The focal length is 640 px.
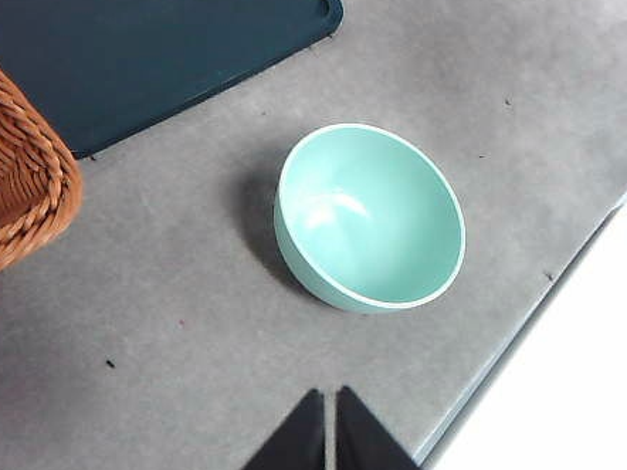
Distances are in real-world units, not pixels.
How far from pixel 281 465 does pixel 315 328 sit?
0.981 feet

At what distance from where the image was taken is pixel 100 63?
15.98 inches

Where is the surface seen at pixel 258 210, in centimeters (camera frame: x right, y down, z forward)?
(-3.5, -1.5, 41.0)

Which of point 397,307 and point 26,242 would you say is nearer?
point 26,242

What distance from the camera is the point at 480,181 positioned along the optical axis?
499mm

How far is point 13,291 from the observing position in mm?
331

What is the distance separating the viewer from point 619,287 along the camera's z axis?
504 millimetres

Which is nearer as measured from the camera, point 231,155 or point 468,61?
point 231,155

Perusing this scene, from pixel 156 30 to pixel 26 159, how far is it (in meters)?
0.164

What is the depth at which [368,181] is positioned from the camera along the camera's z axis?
42.5 cm

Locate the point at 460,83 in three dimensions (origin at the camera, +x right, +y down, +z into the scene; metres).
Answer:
(0.123, -0.127, 0.540)

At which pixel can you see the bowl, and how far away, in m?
(369, 216), 0.432 m

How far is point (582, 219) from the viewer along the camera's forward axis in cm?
52.4

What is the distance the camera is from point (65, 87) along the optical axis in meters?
0.389

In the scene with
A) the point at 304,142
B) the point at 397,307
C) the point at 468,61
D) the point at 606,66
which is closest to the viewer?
the point at 397,307

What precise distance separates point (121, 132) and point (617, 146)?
0.440 meters

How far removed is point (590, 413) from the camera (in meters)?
0.438

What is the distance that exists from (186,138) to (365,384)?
189 millimetres
